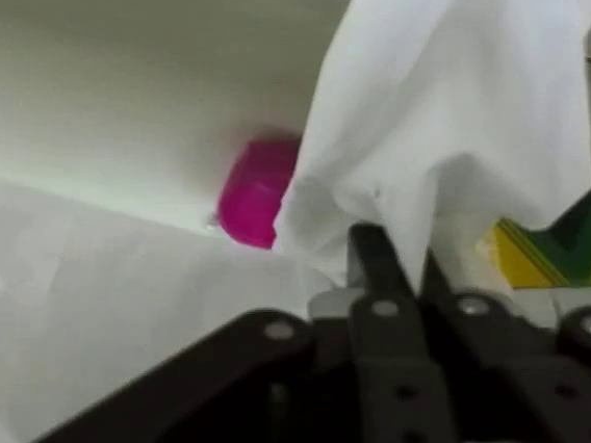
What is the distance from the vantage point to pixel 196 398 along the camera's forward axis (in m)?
0.104

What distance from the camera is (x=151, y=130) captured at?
0.372 meters

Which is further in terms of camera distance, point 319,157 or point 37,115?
point 37,115

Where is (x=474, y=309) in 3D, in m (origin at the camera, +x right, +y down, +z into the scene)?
(0.030, 0.014, 0.130)

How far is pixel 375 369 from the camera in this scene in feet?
0.345

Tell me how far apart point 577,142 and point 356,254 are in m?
0.048

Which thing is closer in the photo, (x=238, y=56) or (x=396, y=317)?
(x=396, y=317)

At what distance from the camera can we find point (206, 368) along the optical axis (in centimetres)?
11.1

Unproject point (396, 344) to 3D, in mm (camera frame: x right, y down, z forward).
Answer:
(15, 19, 120)

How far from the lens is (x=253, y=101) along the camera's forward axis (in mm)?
355

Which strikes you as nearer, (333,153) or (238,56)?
(333,153)

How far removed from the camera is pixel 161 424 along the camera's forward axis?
0.099m

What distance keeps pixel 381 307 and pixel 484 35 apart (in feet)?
0.189

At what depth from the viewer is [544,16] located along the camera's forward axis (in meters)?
0.143

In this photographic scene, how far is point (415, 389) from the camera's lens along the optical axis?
3.97 inches

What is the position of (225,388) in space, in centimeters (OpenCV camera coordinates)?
(-1.0, 2.3, 10.7)

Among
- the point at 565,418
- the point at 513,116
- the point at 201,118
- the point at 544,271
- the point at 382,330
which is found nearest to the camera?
the point at 565,418

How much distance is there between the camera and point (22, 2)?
32.0 cm

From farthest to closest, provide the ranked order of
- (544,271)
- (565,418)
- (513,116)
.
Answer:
(544,271)
(513,116)
(565,418)

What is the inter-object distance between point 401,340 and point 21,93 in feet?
0.955

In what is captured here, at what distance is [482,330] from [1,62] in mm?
292

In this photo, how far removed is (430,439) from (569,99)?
8.3 cm
